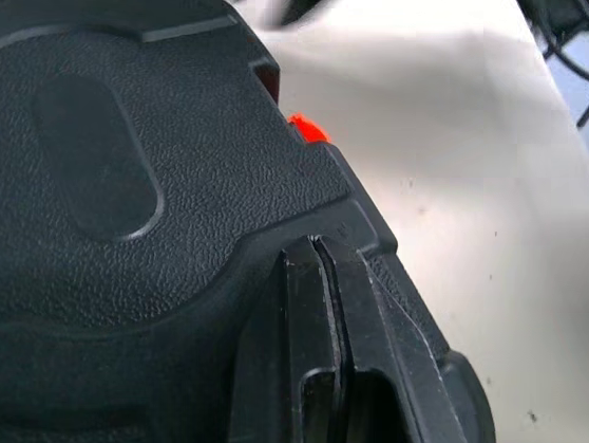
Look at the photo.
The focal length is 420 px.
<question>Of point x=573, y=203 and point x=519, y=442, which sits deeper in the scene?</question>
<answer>point x=573, y=203</answer>
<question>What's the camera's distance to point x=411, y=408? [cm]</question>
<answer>5.6</answer>
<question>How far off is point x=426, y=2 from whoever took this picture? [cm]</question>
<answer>27.6</answer>
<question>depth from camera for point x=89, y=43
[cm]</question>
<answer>11.6</answer>
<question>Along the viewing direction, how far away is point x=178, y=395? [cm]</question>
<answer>7.7</answer>
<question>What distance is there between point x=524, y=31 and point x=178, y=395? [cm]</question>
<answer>31.1</answer>
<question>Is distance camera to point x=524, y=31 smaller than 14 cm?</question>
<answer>No</answer>
